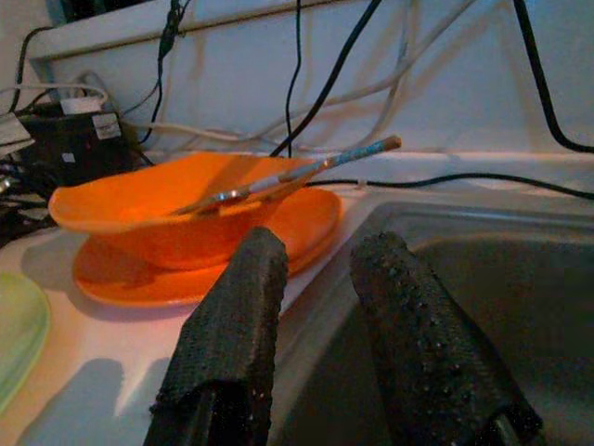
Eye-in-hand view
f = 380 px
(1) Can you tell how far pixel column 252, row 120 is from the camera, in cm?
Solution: The camera is 47 centimetres from pixel column 252, row 120.
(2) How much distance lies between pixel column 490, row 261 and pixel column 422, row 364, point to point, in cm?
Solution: Roughly 26 centimetres.
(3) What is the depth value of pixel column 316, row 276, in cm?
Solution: It's 26 centimetres away.
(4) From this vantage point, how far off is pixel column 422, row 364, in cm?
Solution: That's 6 centimetres.
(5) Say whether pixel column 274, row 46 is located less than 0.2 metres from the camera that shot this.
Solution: no
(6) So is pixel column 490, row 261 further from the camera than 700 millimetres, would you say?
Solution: no
